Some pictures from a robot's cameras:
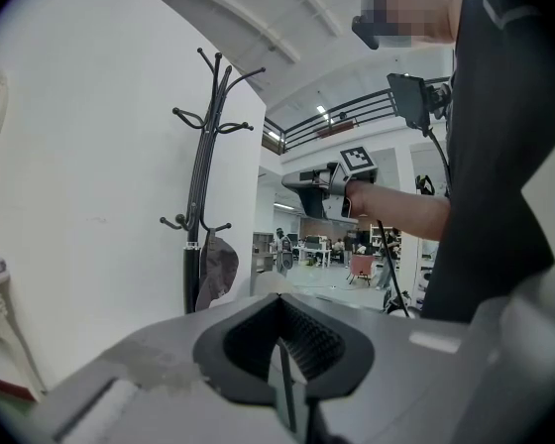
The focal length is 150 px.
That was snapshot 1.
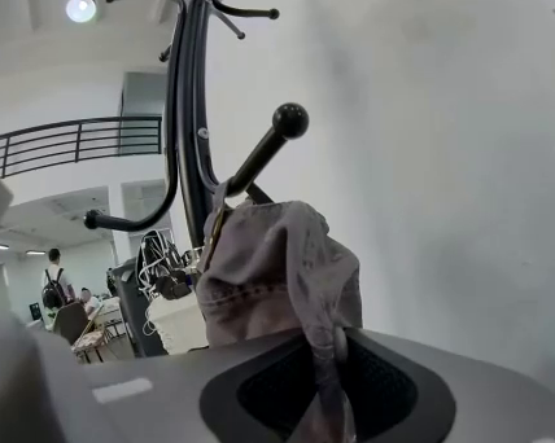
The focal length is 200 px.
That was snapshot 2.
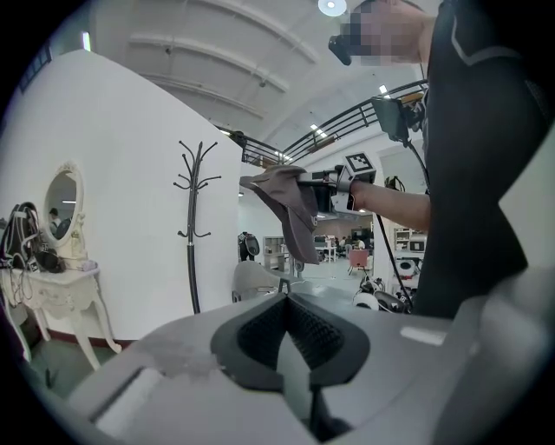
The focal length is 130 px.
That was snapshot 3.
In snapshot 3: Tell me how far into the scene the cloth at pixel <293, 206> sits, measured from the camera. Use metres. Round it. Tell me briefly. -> Looks like 0.3 meters.
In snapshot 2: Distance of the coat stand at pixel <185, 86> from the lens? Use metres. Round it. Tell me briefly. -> Looks like 0.2 meters.
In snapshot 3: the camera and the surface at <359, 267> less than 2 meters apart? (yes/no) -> No
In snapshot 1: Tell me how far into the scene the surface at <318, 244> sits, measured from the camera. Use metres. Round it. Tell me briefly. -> It's about 5.6 meters away.
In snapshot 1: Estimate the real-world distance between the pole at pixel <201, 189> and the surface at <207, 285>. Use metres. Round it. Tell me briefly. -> My estimate is 0.3 meters.
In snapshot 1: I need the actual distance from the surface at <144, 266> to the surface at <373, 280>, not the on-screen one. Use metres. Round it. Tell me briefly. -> It's about 5.0 meters.
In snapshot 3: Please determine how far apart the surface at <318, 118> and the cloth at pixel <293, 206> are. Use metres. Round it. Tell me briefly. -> Straight line: 6.7 meters.
